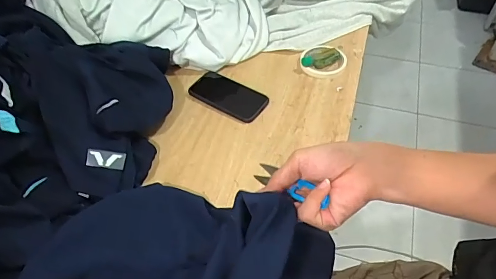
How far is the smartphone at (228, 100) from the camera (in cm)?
72.6
